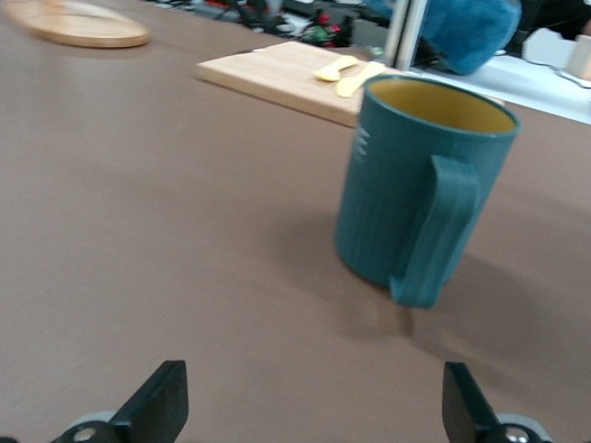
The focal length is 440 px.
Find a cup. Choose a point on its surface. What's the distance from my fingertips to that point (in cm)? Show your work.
Where the fingertips would meet: pixel (314, 386), depth ≈ 16.4 cm
Cup: pixel (417, 201), depth ≈ 20.2 cm
Forward = object depth - fingertip depth = 20.2 - 16.4 = 3.8 cm
Right of the fingertips ≈ 4.5 cm
Down from the fingertips ≈ -7.2 cm
Distance = √(forward² + right² + down²) = √(3.8² + 4.5² + (-7.2)²) = 9.3 cm
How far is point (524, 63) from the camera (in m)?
1.119
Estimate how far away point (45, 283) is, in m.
0.193
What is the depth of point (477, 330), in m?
0.221
